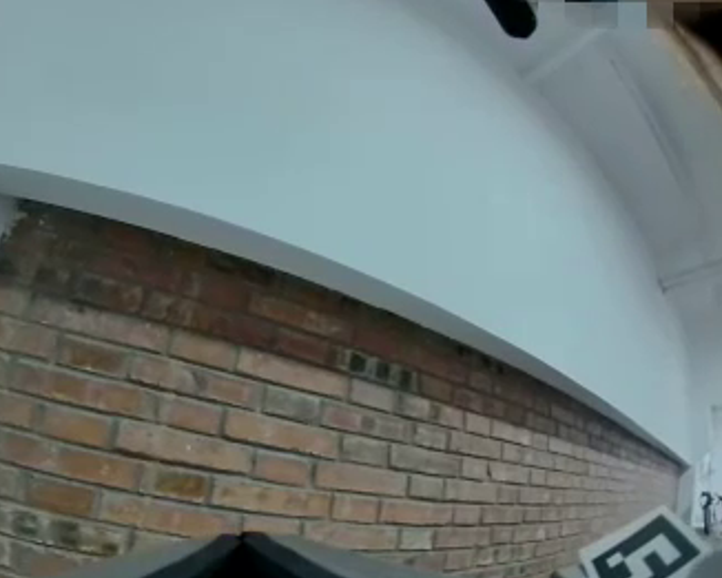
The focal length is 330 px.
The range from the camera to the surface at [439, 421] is 79.4 centimeters.
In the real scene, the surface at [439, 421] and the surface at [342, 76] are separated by 84.6 centimeters, point to point.
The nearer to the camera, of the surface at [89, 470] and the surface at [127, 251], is the surface at [89, 470].
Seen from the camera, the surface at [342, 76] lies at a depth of 79.0 centimeters.
